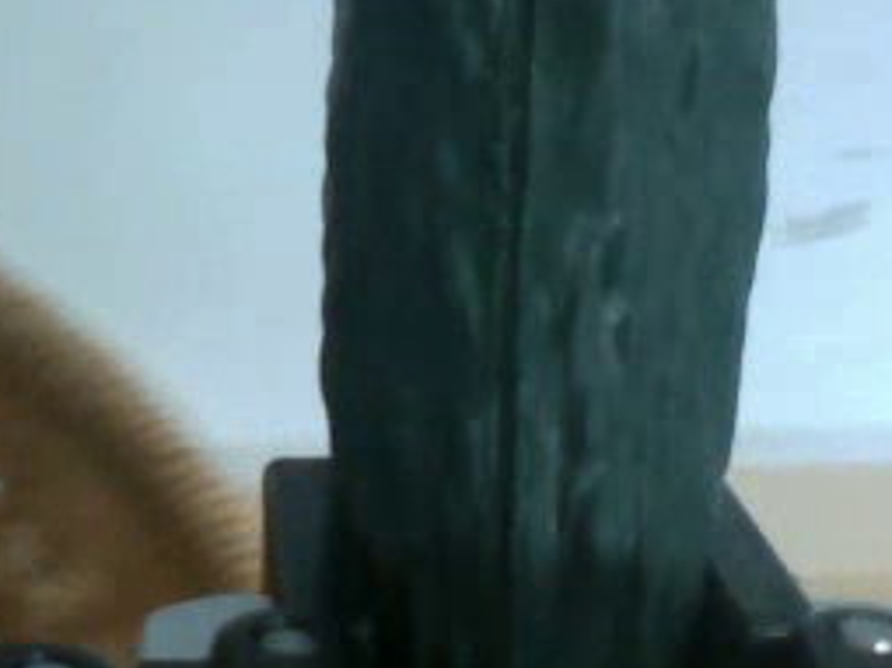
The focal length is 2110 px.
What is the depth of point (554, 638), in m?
0.143
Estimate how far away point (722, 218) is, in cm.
14.2
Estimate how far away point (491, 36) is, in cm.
13.6
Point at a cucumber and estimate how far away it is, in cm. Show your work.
Position in the image: (582, 92)
Endpoints: (328, 79), (767, 125)
Span in pixels = sqrt((767 - 328)^2 + (125 - 79)^2) = 441 px
Real span ≈ 2.9 cm
Depth = focal length * real span / span in pixels = 2110 * 2.9 / 441 = 13.9 cm
